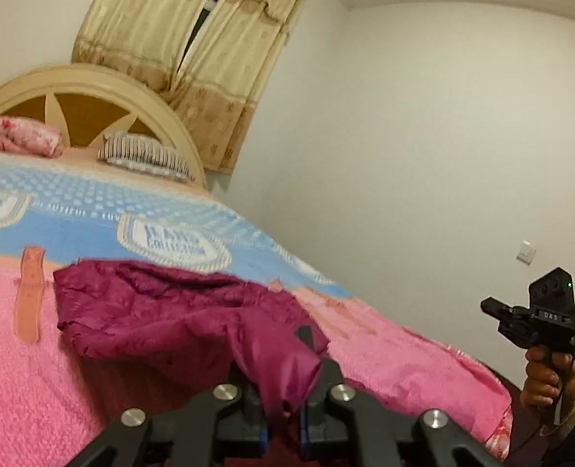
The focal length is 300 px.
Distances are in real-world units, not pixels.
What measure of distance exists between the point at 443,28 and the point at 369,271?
5.975 ft

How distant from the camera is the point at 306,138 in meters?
2.332

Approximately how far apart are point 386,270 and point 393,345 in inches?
42.24

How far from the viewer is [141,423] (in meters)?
0.059

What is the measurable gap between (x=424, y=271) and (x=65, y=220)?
5.346 ft

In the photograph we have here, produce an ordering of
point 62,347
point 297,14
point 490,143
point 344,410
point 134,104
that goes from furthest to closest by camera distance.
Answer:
point 297,14, point 134,104, point 490,143, point 62,347, point 344,410

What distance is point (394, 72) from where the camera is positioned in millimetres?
1817

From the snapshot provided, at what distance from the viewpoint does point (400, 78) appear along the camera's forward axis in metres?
1.781

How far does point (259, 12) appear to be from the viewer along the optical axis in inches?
72.50

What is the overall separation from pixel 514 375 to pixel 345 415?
1669 millimetres

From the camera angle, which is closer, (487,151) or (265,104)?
(487,151)

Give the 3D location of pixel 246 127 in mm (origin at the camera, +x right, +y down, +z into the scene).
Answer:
(-308, -813, 2193)

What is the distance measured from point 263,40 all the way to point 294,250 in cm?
165.3

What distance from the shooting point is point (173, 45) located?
5.335ft

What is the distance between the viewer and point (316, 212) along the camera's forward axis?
215.2cm

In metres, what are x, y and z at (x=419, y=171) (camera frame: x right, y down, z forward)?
(0.776, -0.375, 1.635)

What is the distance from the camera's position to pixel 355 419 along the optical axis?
0.213 ft

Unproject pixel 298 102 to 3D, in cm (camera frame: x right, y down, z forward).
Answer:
(9.7, -112.4, 239.9)

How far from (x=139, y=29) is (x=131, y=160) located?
94.0cm

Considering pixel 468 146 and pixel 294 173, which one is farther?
pixel 294 173

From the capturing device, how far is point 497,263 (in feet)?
4.127

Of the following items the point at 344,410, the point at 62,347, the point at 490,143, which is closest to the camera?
the point at 344,410
